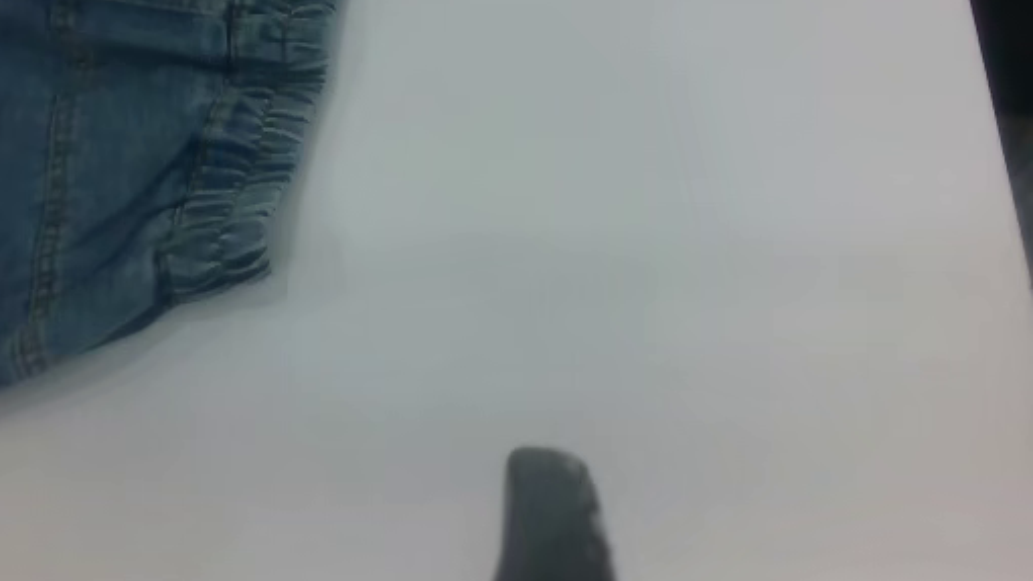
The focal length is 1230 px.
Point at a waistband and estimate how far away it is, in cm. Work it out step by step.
Position in the image: (268, 94)
Edges: (227, 79), (313, 105)
Size in pixels = √((313 − 227)² + (105 − 79)²) = 90 px
Actual size ≈ 4.0 cm
Depth = focal length × actual size / size in pixels = 1230 × 4.0 / 90 = 54.7 cm
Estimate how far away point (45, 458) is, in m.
0.45
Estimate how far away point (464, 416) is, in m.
0.44
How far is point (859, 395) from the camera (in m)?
0.43
